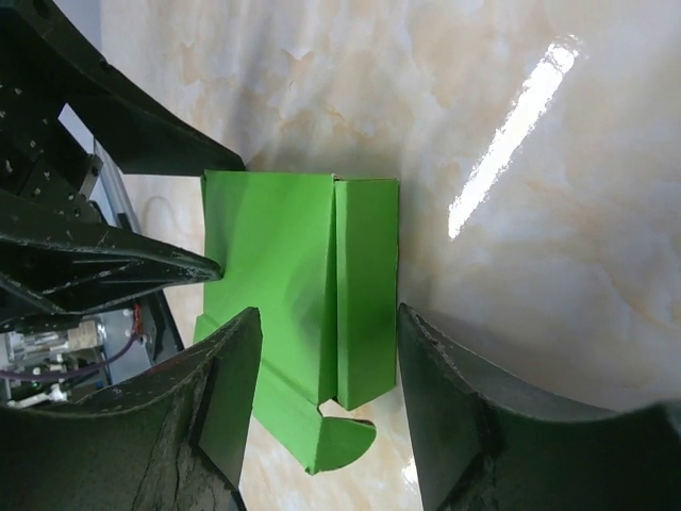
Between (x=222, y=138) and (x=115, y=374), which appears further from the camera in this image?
(x=115, y=374)

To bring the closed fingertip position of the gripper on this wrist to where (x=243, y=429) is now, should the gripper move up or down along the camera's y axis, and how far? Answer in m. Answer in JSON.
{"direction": "down", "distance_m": 0.029}

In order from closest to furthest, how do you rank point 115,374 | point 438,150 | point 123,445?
point 123,445 < point 438,150 < point 115,374

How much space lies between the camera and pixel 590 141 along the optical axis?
0.095 metres

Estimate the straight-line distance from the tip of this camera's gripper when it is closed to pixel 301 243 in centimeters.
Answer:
2.8

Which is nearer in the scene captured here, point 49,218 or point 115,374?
point 49,218

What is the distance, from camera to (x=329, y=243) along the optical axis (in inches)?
5.43

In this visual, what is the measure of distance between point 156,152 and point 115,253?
7.6 cm

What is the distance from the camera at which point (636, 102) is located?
0.087m

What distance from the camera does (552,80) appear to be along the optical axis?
0.100 meters

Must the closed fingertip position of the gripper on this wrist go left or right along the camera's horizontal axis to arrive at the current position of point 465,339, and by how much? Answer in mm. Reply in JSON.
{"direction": "right", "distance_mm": 44}

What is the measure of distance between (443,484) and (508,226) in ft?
0.223

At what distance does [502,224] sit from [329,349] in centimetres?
7.1

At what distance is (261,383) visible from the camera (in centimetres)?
17.9

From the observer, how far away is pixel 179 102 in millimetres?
322

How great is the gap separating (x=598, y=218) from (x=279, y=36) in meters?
0.164

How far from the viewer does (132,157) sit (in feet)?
0.769

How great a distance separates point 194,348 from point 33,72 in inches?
6.69

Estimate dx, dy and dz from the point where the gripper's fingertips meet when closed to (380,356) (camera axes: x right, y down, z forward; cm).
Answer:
(1.8, 1.5, 0.2)

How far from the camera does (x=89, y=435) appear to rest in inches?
1.79

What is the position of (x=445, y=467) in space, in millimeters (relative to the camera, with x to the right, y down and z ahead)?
(22, 45, 88)

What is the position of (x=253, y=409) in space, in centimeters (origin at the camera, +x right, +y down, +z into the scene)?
(-3.9, 6.7, 18.6)

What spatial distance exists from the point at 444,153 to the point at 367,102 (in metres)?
0.041

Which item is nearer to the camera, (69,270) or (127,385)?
(127,385)

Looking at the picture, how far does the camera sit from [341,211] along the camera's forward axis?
13.4 cm

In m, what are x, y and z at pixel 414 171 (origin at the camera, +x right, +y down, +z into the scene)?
(0.025, -0.029, 0.140)

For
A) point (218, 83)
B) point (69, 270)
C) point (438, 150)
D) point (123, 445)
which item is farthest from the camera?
point (218, 83)
